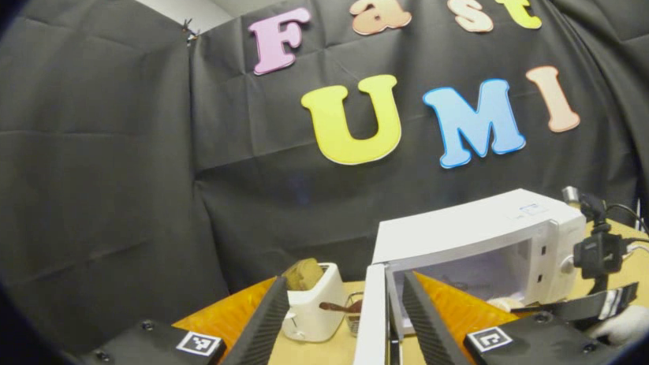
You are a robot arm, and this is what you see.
Input: In terms of depth, which comes first from the camera: the point at (x=450, y=296) or the door near (x=373, y=351)?
Output: The point at (x=450, y=296).
Input: Say the depth of the point at (x=157, y=226). A rough figure will do.
Output: 28 in.
Input: distance from camera to the point at (x=431, y=141)? A rough figure will do.
Output: 32 in.
Input: What's the distance from my viewpoint to the point at (x=506, y=189)? A rough figure will do.
Output: 30 in.
Input: what is distance of the point at (x=537, y=97) to the camera
A rough figure will do.
Output: 28 in.
Input: From this vantage point, how far off is the point at (x=459, y=97)? A rough figure will do.
Output: 31 in.
Input: What's the straight distance from the door near (x=373, y=351) over to the point at (x=450, y=296)? A rough figure will do.
Output: 7 in.
